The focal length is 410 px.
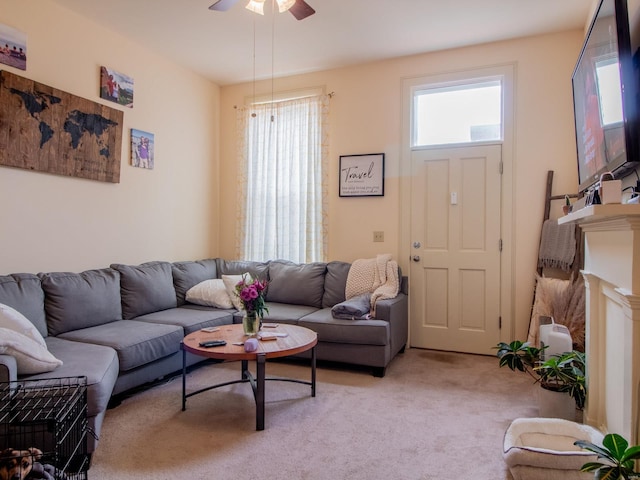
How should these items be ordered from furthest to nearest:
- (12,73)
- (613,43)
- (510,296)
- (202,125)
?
(202,125) → (510,296) → (12,73) → (613,43)

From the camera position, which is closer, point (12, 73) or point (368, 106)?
point (12, 73)

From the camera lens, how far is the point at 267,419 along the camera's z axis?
2463 mm

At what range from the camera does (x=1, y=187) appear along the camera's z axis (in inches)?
109

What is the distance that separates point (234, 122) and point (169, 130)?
89cm

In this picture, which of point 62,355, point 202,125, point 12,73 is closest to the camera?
point 62,355

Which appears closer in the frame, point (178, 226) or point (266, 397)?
point (266, 397)

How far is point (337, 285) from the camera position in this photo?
3.97m

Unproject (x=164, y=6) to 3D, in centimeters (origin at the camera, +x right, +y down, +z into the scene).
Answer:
(-120, -180, 313)

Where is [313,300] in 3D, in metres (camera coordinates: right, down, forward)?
(-0.06, 0.59, 3.99)

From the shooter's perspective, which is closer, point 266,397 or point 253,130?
point 266,397

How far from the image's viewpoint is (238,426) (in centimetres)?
238

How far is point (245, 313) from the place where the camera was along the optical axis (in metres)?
2.76

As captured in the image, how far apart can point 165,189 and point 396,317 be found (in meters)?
2.64

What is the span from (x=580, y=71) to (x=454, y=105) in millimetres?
1638

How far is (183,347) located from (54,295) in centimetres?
106

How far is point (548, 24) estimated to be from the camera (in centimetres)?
339

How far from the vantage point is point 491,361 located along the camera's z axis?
3643 mm

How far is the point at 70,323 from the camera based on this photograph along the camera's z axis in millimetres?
2840

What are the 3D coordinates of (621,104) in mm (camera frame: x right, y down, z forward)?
(1218, -547, 1639)

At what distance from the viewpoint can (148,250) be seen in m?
3.97

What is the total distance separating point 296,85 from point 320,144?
2.48 ft

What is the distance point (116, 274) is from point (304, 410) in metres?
1.90
